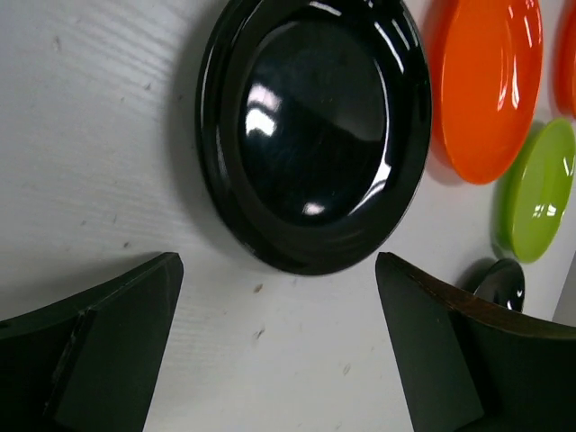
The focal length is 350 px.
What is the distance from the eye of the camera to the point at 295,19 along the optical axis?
6.10 inches

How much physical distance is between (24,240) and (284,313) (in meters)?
0.127

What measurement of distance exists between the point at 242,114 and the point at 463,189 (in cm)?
21.7

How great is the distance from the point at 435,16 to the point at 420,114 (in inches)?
2.77

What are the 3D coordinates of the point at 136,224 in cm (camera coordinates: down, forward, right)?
(0.1, 14.1, -6.2)

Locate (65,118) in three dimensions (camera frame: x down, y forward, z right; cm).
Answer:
(-3.5, 11.9, -7.7)

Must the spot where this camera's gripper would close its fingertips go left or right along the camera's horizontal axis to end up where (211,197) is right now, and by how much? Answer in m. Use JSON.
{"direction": "left", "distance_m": 0.026}

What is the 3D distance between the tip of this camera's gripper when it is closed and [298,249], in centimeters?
2.8

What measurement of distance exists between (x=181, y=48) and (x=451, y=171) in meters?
0.219

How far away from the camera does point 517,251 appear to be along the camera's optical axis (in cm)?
35.3

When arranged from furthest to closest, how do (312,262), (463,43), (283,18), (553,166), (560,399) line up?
(553,166), (463,43), (312,262), (283,18), (560,399)

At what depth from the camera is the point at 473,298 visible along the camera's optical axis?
0.090 metres

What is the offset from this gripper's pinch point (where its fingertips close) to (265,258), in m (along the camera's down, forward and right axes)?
(0.001, 0.010, -0.006)

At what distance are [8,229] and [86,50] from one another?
66 mm

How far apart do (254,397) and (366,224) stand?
0.118 meters

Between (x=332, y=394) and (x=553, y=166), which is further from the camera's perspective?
(x=553, y=166)

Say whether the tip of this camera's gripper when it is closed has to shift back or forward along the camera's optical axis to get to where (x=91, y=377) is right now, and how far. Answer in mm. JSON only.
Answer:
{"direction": "back", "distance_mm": 67}

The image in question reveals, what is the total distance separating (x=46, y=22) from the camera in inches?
4.38

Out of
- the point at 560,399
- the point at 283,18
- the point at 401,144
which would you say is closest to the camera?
the point at 560,399

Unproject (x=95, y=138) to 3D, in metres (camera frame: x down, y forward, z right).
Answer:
(-0.030, 0.126, -0.070)

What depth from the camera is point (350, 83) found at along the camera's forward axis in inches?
7.25

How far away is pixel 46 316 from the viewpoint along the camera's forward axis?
8.1 cm

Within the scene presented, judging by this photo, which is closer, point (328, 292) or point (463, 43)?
point (328, 292)

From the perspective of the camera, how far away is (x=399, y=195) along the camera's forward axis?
213mm

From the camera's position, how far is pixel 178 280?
0.477ft

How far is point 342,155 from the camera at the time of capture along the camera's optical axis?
19.0 centimetres

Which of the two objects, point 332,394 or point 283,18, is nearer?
point 283,18
